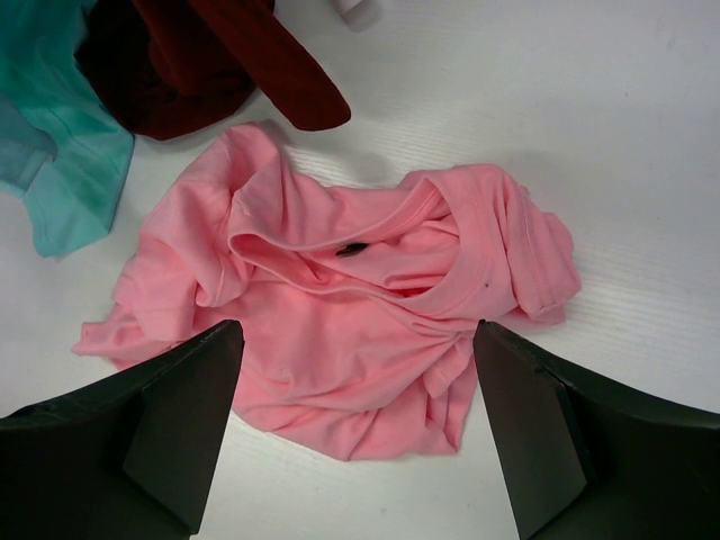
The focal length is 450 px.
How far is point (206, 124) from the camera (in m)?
0.378
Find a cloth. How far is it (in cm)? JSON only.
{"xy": [151, 83], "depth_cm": 37.7}
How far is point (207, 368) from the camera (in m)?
0.117
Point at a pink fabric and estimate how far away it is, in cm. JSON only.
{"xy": [358, 371], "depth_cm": 29.9}
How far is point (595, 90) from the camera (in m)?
0.305
